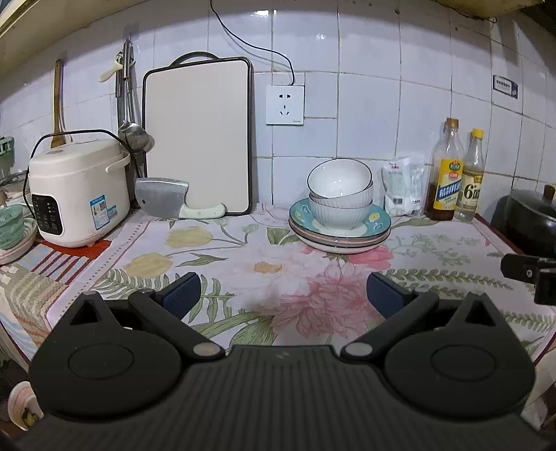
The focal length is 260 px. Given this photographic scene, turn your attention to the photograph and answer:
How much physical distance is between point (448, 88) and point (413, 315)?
667 millimetres

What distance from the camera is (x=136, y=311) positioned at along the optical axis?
7.6cm

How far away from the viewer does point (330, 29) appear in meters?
0.46

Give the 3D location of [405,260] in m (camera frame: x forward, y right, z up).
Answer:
(0.422, 0.223, -0.074)

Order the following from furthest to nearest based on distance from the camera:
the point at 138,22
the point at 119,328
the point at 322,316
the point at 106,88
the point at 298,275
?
the point at 106,88 > the point at 138,22 > the point at 298,275 > the point at 322,316 > the point at 119,328

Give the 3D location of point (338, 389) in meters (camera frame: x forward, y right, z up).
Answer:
(0.046, 0.012, -0.036)

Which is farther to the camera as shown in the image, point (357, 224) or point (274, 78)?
point (274, 78)

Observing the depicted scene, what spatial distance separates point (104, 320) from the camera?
0.06 m

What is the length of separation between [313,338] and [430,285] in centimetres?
21.5

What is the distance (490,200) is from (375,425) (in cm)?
84.0

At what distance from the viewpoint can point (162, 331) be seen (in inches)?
2.61

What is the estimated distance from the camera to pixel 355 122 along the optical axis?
21.77 inches

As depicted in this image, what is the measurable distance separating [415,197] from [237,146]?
437 mm

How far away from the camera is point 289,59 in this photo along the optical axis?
501mm

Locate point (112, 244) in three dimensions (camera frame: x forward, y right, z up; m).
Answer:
(0.459, -0.352, -0.054)

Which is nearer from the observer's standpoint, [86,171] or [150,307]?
[150,307]

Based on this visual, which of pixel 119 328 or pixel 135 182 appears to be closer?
pixel 119 328

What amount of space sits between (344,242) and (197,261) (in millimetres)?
249

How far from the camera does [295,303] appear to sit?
340 mm

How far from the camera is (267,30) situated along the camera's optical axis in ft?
1.55

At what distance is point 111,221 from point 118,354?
1.824 feet

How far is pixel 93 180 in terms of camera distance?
423mm

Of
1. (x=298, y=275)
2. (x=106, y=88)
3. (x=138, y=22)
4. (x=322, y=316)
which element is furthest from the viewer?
(x=106, y=88)
